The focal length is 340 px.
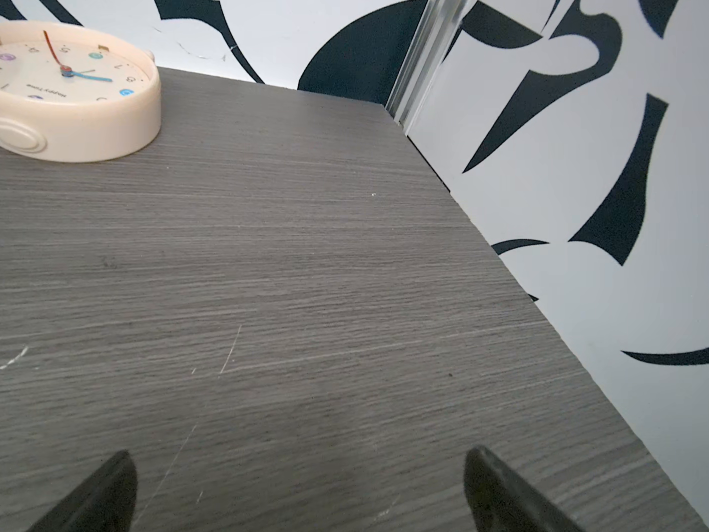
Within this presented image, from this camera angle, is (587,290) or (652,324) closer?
(652,324)

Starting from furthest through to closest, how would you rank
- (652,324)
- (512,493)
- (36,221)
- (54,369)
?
(652,324), (36,221), (54,369), (512,493)

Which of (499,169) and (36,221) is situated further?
(499,169)

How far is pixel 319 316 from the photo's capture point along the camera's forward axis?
200 millimetres

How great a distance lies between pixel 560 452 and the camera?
207 millimetres

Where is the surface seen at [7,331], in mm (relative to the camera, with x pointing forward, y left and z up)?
(129, 155, -27)

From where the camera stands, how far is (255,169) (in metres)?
0.275

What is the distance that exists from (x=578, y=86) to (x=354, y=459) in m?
0.336

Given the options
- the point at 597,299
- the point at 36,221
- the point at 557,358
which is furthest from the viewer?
the point at 597,299

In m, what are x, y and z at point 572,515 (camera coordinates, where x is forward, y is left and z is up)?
(0.185, -0.107, -0.117)

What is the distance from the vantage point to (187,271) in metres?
0.185

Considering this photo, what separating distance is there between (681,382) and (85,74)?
47.4cm

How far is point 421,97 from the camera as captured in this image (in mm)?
474

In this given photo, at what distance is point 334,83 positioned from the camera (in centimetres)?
44.9

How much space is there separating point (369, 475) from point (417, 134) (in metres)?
0.436

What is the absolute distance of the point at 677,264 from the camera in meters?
0.270

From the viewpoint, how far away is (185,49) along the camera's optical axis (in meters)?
0.355

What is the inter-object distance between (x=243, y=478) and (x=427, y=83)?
1.550 ft

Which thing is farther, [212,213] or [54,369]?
[212,213]

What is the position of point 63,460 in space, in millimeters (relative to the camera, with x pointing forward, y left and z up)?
(111, 109, -68)

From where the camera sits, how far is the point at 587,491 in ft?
0.649

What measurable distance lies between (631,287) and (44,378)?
0.381 meters

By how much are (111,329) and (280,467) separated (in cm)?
10.0
